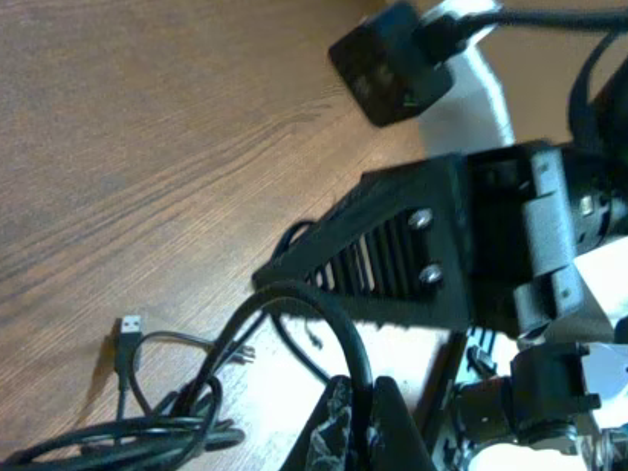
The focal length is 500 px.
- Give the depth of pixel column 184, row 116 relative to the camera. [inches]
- 17.7 in.
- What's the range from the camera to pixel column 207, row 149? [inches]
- 17.8 in.
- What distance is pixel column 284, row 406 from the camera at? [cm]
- 40.8 cm.
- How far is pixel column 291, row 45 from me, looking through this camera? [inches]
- 23.9 in.
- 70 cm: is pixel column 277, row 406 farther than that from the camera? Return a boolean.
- False
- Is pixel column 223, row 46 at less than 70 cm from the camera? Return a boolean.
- True
